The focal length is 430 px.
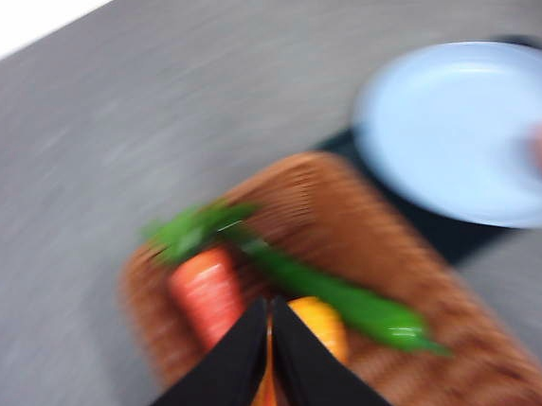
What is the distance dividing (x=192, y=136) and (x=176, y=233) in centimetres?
17.5

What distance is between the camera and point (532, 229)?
357mm

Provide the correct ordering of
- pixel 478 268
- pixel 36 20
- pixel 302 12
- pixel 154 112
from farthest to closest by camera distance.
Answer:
pixel 36 20 > pixel 302 12 > pixel 154 112 > pixel 478 268

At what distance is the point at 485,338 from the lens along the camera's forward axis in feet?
0.884

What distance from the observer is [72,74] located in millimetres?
573

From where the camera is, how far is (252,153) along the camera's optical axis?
0.448 meters

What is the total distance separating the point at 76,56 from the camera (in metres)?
0.590

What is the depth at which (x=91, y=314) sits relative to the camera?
1.278ft

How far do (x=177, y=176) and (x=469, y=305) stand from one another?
0.300m

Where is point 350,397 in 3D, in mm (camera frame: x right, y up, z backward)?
(14, -34, -75)

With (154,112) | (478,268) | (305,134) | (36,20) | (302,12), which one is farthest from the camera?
(36,20)

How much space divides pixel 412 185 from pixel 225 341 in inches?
12.90

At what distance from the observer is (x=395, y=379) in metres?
0.309

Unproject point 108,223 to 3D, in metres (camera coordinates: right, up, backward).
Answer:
(-0.164, -0.021, -0.437)

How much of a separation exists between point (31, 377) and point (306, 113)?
1.173 feet

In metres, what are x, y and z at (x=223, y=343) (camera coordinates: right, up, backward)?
(-0.011, -0.031, -0.096)

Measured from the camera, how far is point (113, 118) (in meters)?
0.514

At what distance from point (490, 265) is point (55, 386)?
1.219ft

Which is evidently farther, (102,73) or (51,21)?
(51,21)

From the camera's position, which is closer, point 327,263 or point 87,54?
point 327,263

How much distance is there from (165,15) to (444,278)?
51.4 cm

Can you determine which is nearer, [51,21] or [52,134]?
[52,134]

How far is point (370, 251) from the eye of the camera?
0.340m
